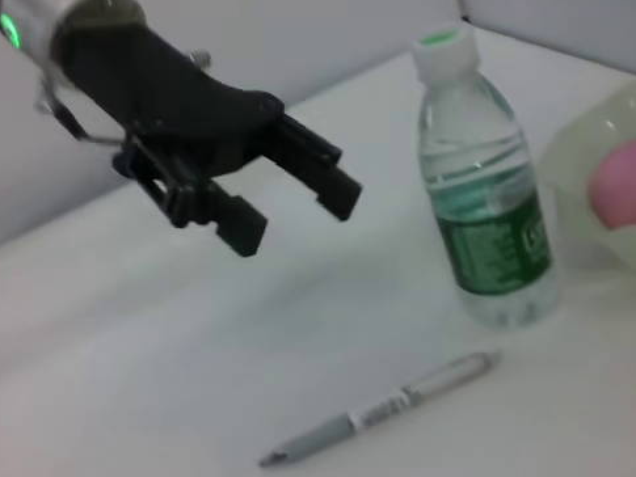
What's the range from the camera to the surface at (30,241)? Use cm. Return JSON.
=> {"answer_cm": 82.9}
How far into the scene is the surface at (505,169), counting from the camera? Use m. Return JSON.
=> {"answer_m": 0.416}
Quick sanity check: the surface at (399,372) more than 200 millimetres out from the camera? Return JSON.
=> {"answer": true}
